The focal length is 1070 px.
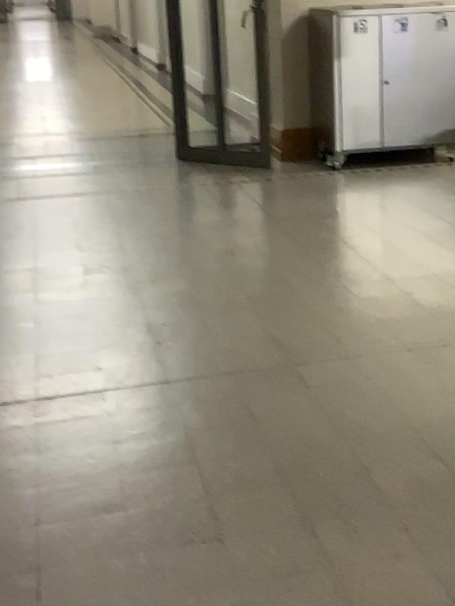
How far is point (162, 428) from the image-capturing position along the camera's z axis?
3.03m

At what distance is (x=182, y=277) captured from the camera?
4.41m

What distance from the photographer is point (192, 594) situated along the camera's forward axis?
223 centimetres

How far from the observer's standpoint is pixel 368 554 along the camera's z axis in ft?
7.61

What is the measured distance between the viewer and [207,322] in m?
3.87

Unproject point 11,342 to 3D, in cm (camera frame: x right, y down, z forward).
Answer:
(-74, 13, 379)

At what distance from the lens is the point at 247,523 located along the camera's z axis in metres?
2.48

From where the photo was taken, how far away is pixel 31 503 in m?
2.65

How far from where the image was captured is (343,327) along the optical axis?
147 inches

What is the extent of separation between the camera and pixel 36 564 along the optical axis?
7.82 feet
